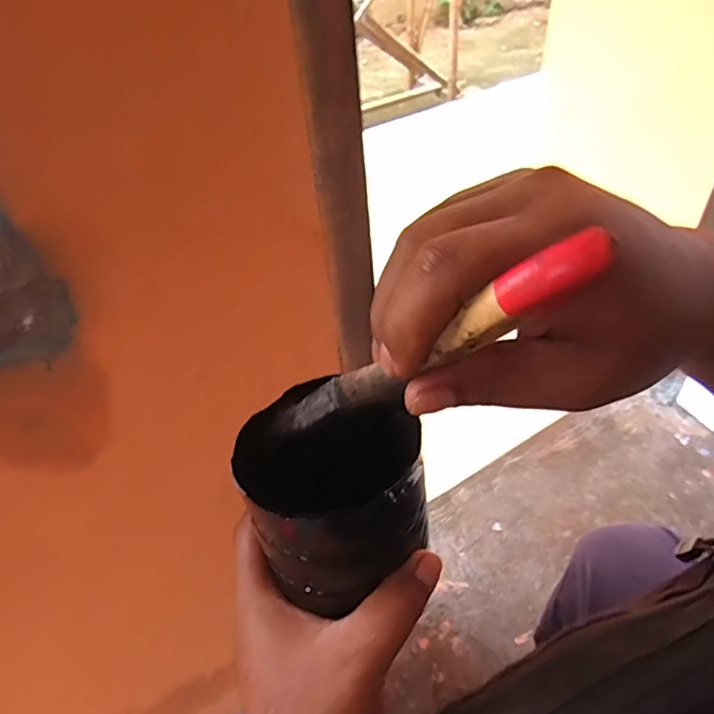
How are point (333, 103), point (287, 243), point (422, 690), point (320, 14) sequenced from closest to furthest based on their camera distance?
point (320, 14) < point (333, 103) < point (287, 243) < point (422, 690)

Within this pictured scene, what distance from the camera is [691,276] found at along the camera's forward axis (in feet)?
0.68

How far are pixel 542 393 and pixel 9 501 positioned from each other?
38.1 centimetres

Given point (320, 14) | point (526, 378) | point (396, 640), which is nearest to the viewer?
point (526, 378)

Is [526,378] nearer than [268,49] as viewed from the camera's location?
Yes

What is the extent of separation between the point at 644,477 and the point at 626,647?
85.7 centimetres

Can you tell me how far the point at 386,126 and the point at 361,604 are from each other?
189.4 centimetres

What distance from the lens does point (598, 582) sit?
0.55 meters

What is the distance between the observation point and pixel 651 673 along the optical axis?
24.2 cm

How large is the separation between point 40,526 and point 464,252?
40.4 cm

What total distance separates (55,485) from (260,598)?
0.22 meters

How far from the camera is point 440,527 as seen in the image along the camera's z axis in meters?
0.97

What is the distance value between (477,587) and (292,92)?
32.75 inches

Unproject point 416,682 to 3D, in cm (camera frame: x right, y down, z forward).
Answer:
(8.8, 48.0, 80.1)

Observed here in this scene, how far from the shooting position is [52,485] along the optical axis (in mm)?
395

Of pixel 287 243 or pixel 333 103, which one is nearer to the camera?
pixel 333 103

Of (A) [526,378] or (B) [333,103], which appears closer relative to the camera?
(A) [526,378]

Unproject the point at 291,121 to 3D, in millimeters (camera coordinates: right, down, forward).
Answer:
(-40, -145, 334)

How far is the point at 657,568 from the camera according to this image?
1.780 ft

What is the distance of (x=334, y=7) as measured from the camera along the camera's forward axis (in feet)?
1.02

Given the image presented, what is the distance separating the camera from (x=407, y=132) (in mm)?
1800

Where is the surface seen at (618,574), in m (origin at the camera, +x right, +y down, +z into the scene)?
(0.261, 0.217, 0.541)

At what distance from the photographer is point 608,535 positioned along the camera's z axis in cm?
59.8
